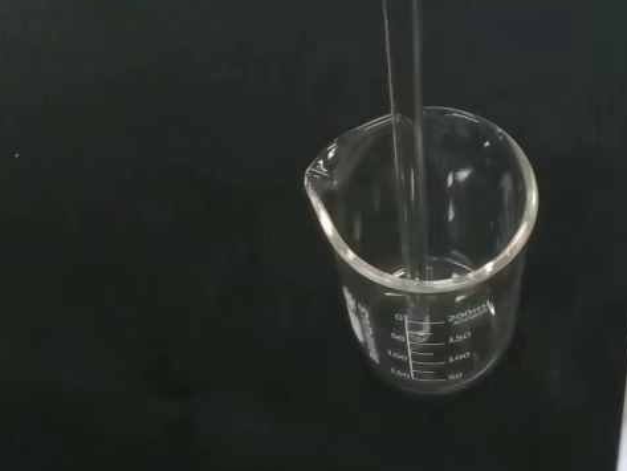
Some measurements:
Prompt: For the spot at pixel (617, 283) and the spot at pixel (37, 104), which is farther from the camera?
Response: spot at pixel (37, 104)

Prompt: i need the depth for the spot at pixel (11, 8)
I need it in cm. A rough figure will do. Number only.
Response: 47

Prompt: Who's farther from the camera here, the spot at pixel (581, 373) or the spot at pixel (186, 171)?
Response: spot at pixel (186, 171)

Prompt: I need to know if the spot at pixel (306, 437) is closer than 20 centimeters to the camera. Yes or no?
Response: no

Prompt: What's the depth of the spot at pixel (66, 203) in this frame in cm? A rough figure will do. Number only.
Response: 39

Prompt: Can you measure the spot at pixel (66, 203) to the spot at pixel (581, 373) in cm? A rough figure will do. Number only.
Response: 25

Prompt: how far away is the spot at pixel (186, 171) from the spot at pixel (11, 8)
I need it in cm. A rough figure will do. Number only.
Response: 17

